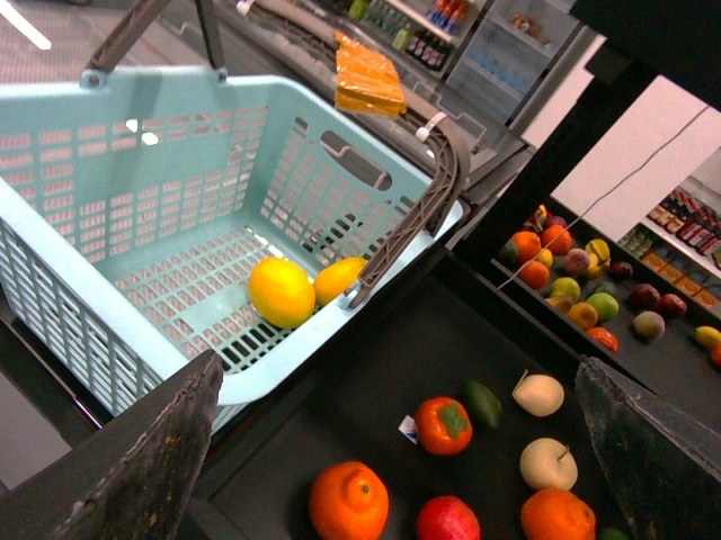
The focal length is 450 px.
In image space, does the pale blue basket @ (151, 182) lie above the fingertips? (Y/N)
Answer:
Y
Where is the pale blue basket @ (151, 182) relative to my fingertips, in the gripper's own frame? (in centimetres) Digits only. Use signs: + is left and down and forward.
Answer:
[21.8, 7.5, 35.8]
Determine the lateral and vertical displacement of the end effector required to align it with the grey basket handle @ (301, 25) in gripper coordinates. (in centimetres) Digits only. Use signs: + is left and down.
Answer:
[4.9, -6.5]
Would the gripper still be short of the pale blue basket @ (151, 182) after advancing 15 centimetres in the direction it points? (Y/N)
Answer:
Y
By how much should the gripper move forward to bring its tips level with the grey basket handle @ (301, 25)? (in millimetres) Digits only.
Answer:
279
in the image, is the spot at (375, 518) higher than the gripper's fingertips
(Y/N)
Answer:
N
